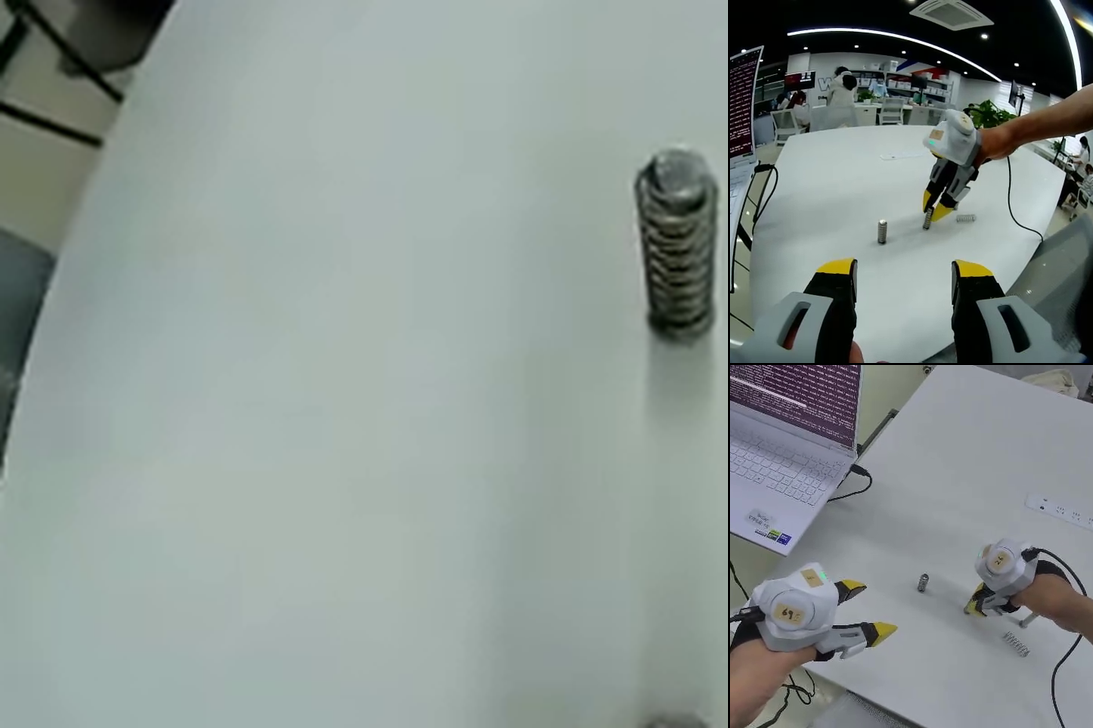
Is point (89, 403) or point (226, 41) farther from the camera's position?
point (226, 41)

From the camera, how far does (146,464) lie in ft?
0.728

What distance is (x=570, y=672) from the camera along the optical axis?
0.502 feet

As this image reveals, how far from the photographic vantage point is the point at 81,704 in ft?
0.661

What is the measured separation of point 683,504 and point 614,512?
0.016 metres

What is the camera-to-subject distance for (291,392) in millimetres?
211

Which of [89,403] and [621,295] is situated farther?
[89,403]

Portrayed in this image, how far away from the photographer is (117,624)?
8.10 inches

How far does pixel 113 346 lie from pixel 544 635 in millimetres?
166

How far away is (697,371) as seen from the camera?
168mm

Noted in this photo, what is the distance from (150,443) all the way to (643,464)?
142mm

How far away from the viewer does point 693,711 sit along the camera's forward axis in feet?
0.455

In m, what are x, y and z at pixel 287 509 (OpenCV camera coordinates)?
(-0.021, 0.036, 0.197)

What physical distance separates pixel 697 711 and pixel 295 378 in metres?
0.133

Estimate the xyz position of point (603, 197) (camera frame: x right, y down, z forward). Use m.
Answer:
(0.063, -0.046, 0.198)

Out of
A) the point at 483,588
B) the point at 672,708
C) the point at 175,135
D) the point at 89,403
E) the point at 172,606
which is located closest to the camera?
the point at 672,708

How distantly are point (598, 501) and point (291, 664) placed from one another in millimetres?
86

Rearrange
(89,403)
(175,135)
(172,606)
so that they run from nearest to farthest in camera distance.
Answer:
(172,606) < (89,403) < (175,135)

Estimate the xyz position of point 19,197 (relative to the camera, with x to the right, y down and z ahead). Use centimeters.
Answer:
(-84.3, -38.2, 165.9)

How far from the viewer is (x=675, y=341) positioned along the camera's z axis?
0.173m

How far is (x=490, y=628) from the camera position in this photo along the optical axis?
0.164 m

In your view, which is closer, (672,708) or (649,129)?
(672,708)

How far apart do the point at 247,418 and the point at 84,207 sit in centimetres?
13.4
